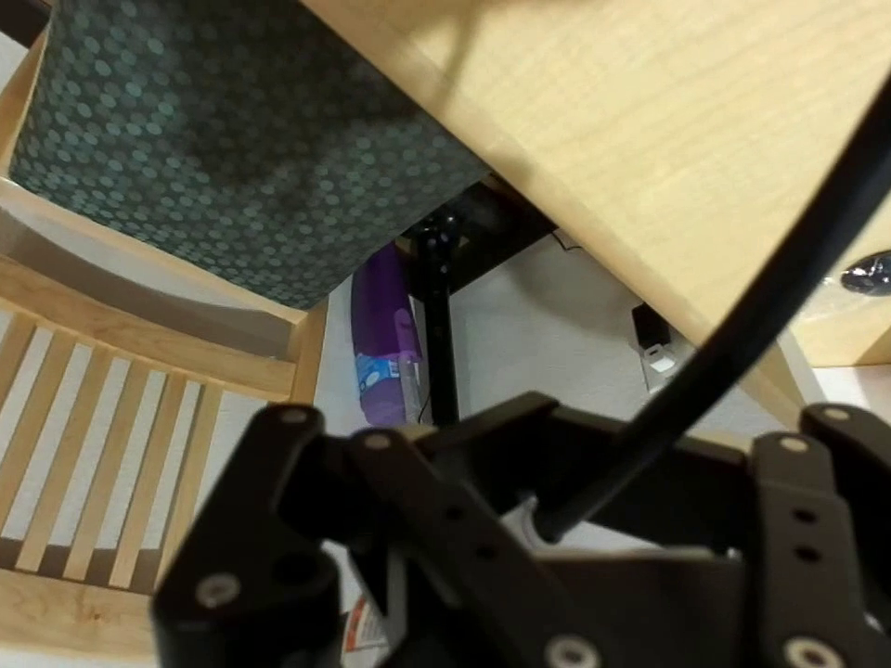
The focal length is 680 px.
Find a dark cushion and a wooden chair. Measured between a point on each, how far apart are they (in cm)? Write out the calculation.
Dark cushion: pixel (226, 139), depth ≈ 68.9 cm
Wooden chair: pixel (106, 363), depth ≈ 81.2 cm
Gap in the image plane ≈ 29.1 cm
Depth gap = 81.2 - 68.9 = 12.3 cm
Straight-line distance = √(gap in the image plane² + depth gap²) = √(29.1² + 12.3²) = 31.6 cm
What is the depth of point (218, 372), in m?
0.871
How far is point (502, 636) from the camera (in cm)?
7.2
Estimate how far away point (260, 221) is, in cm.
77.8
